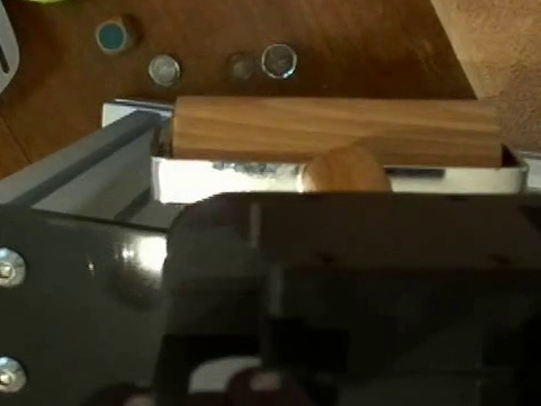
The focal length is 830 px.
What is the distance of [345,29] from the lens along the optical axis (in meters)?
0.500

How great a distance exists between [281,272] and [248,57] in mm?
372

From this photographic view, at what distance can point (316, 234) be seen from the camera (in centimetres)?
16.6

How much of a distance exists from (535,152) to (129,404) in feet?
1.414

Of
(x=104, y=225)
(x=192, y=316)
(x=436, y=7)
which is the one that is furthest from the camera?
(x=436, y=7)

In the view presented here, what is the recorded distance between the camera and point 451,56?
0.497 m

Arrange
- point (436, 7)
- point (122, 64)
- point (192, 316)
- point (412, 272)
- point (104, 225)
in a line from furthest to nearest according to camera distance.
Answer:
1. point (122, 64)
2. point (436, 7)
3. point (104, 225)
4. point (192, 316)
5. point (412, 272)

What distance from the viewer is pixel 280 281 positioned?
153mm

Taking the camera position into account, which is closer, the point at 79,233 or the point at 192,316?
the point at 192,316

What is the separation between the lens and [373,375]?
155 millimetres

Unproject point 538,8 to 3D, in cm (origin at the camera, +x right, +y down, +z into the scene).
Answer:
(15.2, -11.0, 48.2)

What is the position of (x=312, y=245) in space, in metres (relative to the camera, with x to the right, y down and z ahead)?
(0.008, 0.008, 0.161)

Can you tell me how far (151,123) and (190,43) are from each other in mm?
84

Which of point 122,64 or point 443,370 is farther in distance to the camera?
point 122,64

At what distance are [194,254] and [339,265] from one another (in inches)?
1.76

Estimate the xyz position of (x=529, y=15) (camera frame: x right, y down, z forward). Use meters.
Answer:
(0.147, -0.107, 0.484)

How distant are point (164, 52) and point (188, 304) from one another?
355 mm

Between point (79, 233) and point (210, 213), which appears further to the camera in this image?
point (79, 233)

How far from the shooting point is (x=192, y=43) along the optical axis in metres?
0.512

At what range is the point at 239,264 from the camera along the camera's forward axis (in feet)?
0.594

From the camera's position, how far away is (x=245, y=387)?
122mm

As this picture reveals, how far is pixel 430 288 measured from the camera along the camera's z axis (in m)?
0.151
